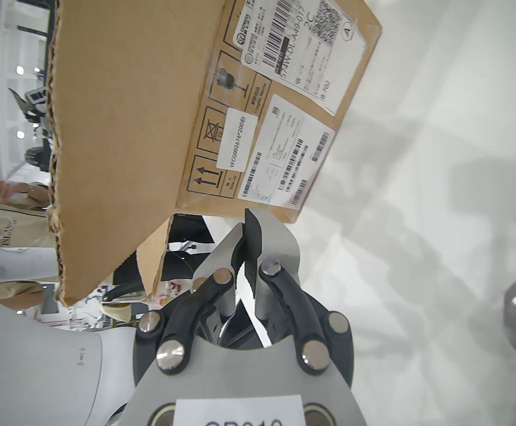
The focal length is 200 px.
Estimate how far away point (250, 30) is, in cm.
13.5
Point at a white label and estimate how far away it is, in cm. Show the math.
Position in the image: (292, 142)
Edges: (271, 204), (304, 112)
Apparent size = √((304 − 271)² + (204 − 112)²) = 98 px
True size ≈ 10.2 cm
Distance from the camera = focal length × true size ÷ apparent size = 200 × 10.2 ÷ 98 = 20.8 cm
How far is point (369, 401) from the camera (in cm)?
17.1
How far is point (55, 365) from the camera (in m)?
0.330
